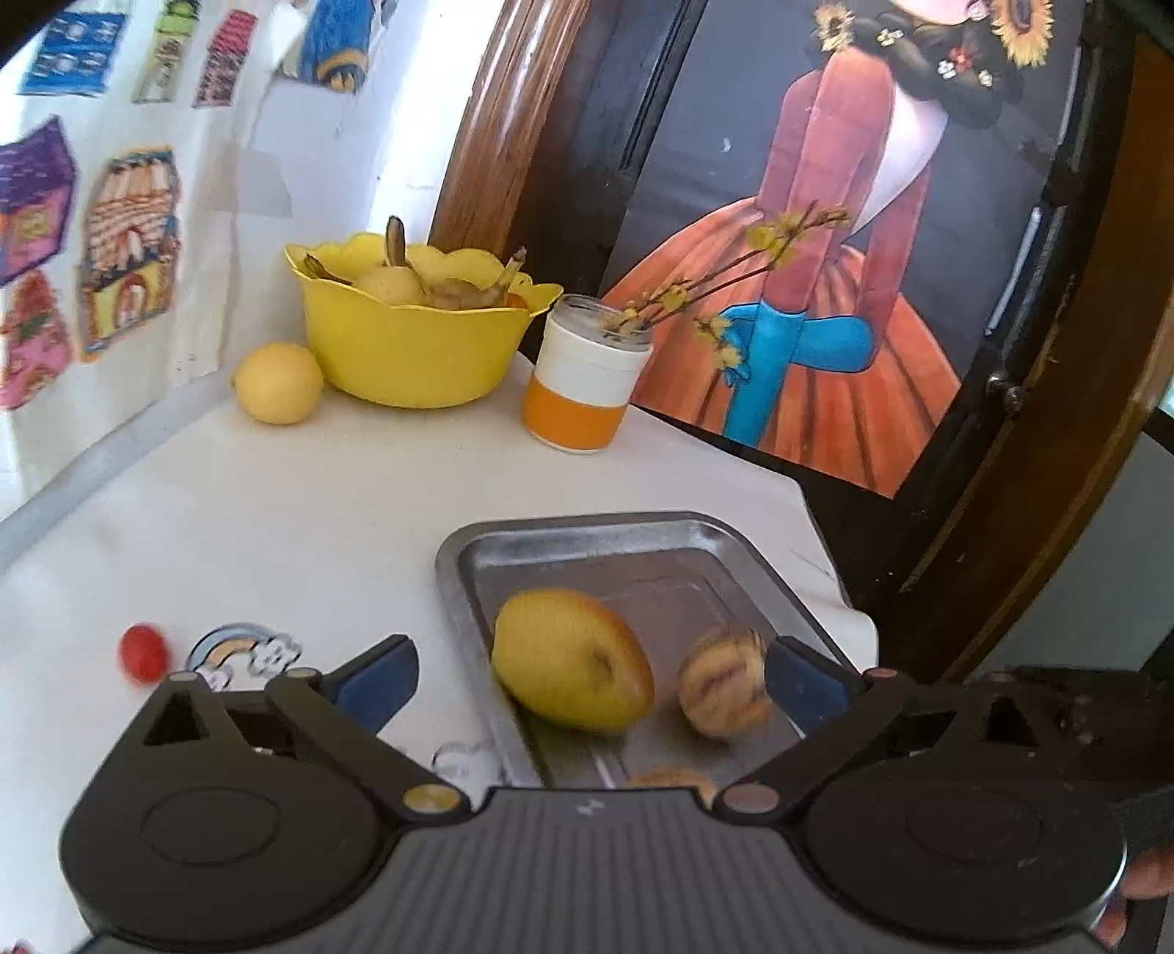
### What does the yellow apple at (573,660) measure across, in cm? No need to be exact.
Around 7cm

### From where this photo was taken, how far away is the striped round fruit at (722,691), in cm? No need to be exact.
Around 21cm

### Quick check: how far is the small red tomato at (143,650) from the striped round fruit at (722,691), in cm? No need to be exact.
Around 24cm

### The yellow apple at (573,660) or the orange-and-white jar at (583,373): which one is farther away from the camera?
The orange-and-white jar

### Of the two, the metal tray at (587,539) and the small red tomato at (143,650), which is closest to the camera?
The small red tomato

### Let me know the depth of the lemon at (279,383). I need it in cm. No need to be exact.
Around 30cm

